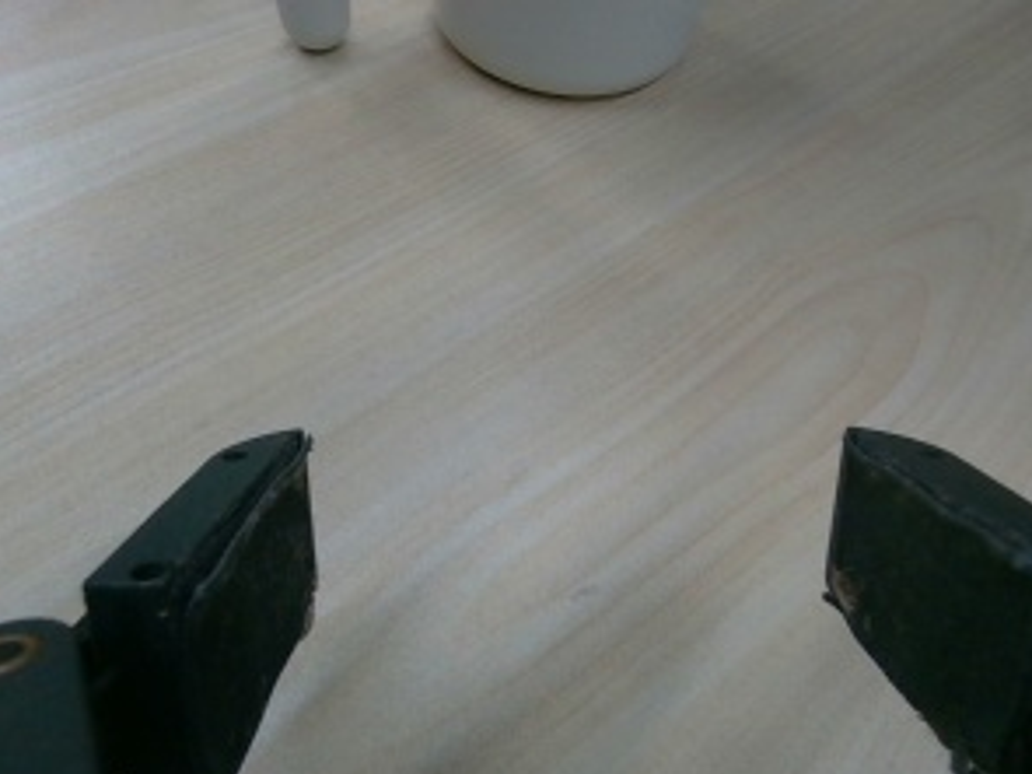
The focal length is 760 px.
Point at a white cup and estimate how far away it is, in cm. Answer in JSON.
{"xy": [568, 47], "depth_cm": 18.0}
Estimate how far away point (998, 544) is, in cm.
6.7
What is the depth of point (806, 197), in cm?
18.2
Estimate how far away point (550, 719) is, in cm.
11.5
